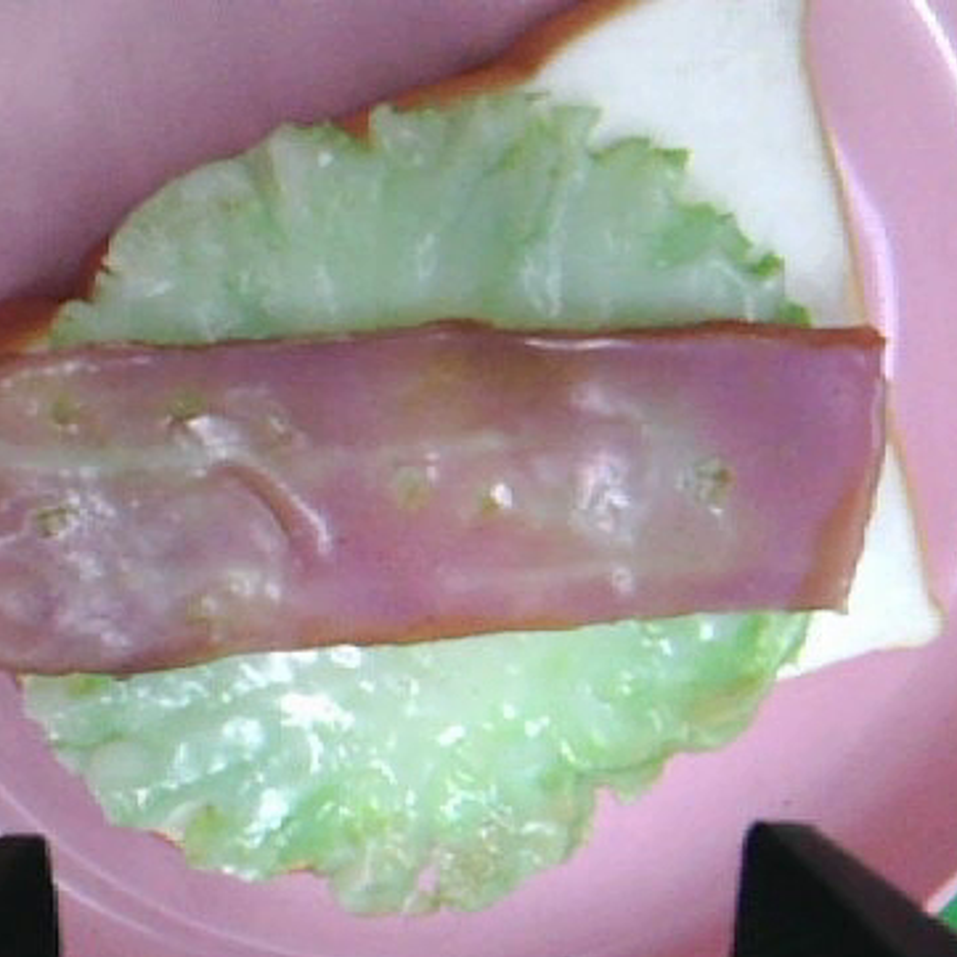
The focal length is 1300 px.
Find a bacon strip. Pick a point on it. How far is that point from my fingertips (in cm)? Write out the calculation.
Where the fingertips would meet: at (391, 922), depth: about 12.1 cm
Bacon strip: at (152, 505), depth: about 16.3 cm
Ahead = object depth - fingertip depth = 16.3 - 12.1 = 4.2 cm
Right of the fingertips: about -3.0 cm
Down from the fingertips: about -4.1 cm
Straight-line distance = sqrt(ahead^2 + right^2 + down^2) = sqrt(4.2^2 + (-3.0)^2 + (-4.1)^2) = 6.6 cm
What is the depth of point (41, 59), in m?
0.164
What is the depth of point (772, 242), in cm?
17.6
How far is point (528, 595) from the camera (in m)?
0.177
